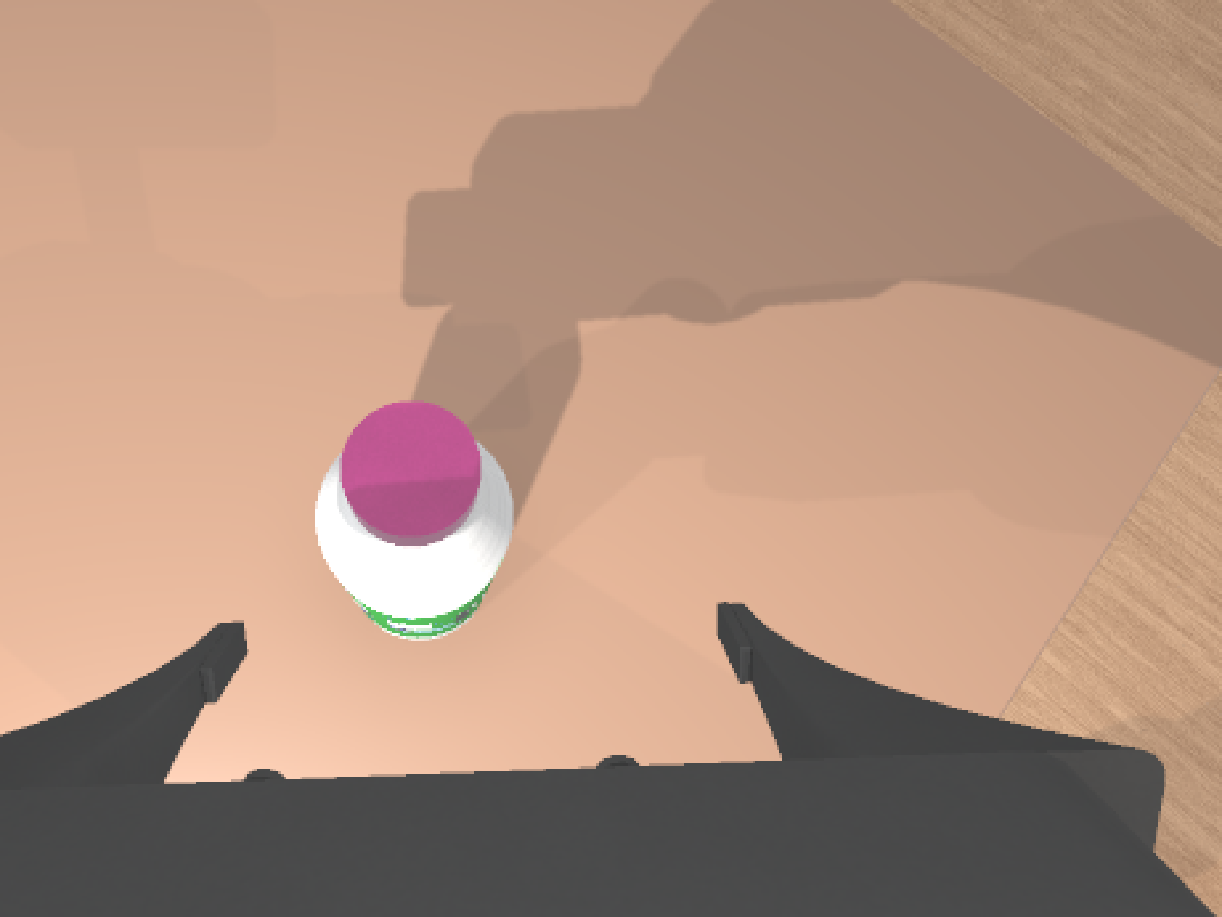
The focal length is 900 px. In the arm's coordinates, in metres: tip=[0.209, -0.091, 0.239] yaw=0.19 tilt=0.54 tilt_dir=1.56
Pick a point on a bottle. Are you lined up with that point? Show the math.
Bottle: at (414, 502)
Spot straight below the gripper: (455, 666)
Offset right in the image ≈ -0.012 m
Offset up in the image ≈ 0.029 m
Image right, in the arm's axes = (cos(yaw), sin(yaw)) = (cos(0.19), sin(0.19)) = (0.982, 0.189)
Image up, in the arm's axes = (-sin(yaw), cos(yaw)) = (-0.189, 0.982)
Move = offset right × image right + offset up × image up = -0.012 × (0.982, 0.189) + 0.029 × (-0.189, 0.982) = (-0.017, 0.026) m
Target = tip + move = (0.209, -0.091) + (-0.017, 0.026) = (0.192, -0.065) m
Length of the move = √((-0.017)² + 0.026²) = 0.031 m
Lined up (within 0.02 m)? 0.031 ≥ 0.02, so no
